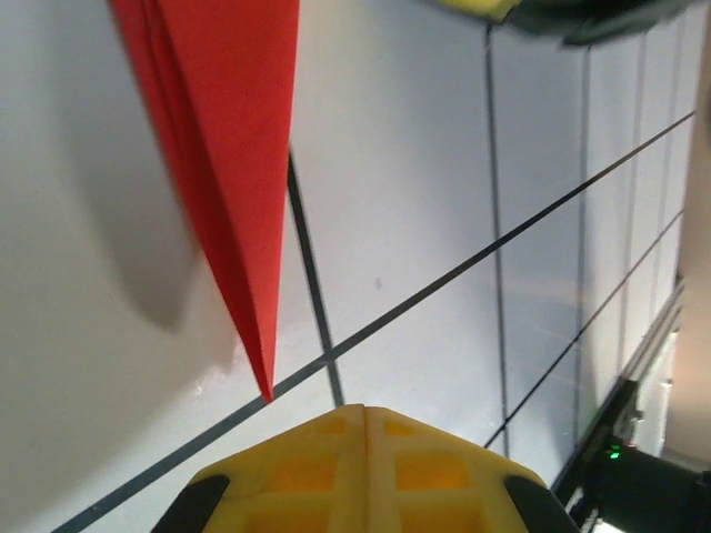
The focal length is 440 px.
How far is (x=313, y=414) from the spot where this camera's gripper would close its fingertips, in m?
0.040

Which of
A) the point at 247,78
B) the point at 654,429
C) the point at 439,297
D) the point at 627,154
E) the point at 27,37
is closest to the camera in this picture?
the point at 27,37

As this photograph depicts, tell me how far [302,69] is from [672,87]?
386 millimetres

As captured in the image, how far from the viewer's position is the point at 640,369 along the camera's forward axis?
1.453 ft

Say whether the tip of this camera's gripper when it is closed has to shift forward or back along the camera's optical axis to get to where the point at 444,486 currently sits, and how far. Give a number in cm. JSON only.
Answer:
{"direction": "back", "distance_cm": 2.0}

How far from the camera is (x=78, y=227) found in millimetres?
80

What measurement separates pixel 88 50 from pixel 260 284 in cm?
5.7

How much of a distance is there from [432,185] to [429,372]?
0.071m

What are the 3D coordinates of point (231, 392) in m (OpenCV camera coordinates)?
(-0.030, 0.031, 0.109)

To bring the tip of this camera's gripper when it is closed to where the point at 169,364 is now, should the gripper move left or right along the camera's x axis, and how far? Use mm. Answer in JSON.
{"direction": "left", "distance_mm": 42}

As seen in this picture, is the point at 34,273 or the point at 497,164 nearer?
the point at 34,273

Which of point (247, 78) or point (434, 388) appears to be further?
point (434, 388)

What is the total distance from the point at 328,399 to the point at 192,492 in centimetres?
7.5

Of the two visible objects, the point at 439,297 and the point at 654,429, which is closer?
the point at 439,297

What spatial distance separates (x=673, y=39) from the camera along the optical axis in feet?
1.109

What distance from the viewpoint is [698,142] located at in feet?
1.565

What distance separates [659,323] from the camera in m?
0.477

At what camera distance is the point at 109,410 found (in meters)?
0.089

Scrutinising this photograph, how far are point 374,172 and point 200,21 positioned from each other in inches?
2.45

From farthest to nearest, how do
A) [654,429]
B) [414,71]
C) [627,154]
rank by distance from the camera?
[654,429], [627,154], [414,71]

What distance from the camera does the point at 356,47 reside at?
119 millimetres

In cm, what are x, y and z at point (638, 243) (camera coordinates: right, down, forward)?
(23.6, -2.1, 36.1)

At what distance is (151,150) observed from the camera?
0.286ft

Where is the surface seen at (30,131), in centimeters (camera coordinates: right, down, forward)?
(-5.5, -2.3, 7.3)

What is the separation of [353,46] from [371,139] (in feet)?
0.083

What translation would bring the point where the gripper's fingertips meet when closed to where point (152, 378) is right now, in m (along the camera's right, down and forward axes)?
(-0.045, -0.010, 0.001)

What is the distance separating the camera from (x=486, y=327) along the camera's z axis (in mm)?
197
